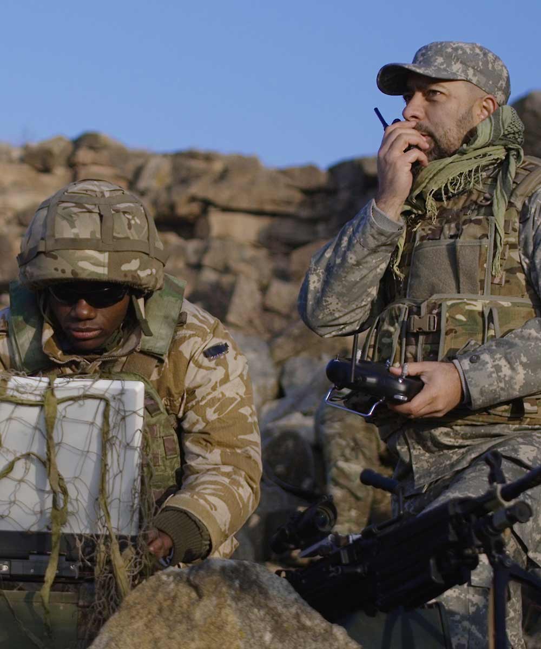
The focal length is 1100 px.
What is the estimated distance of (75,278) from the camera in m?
4.00

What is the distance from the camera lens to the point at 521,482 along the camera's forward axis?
2.80 m

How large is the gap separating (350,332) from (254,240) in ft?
39.4

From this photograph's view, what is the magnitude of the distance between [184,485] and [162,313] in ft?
2.23

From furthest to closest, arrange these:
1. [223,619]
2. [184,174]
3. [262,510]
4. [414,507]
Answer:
[184,174], [262,510], [414,507], [223,619]

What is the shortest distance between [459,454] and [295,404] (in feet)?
21.5

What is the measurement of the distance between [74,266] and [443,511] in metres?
1.73

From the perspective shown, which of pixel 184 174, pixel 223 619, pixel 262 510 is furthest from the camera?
pixel 184 174

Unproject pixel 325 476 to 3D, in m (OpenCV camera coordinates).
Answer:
(0.41, 1.13, 8.15)

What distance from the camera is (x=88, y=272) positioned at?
158 inches

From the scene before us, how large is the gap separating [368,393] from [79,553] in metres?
1.12

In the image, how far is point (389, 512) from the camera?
750 centimetres

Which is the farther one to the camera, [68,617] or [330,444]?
[330,444]

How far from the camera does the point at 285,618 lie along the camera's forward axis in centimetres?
308

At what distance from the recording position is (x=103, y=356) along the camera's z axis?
4.20 meters

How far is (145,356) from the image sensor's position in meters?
4.20

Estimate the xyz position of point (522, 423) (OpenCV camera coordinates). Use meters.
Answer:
(0.91, 0.36, 3.97)

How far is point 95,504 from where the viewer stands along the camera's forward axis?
11.4 feet

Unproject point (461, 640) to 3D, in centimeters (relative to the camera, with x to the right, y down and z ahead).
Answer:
(61, 100, 350)

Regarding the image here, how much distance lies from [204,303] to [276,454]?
6642 millimetres

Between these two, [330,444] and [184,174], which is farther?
[184,174]

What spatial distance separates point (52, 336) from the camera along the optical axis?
4.23 meters
